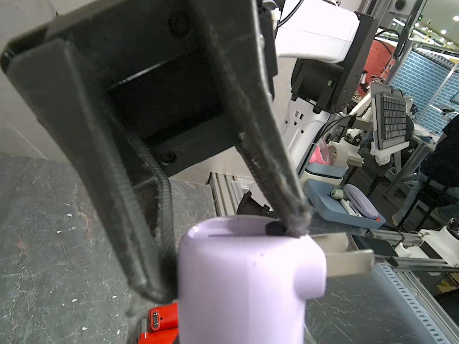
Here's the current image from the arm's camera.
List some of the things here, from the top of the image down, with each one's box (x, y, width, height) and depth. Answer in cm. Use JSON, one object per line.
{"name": "blue storage tray", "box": [305, 179, 81, 51], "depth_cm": 76.9}
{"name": "purple case", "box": [344, 184, 35, 35], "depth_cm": 85.6}

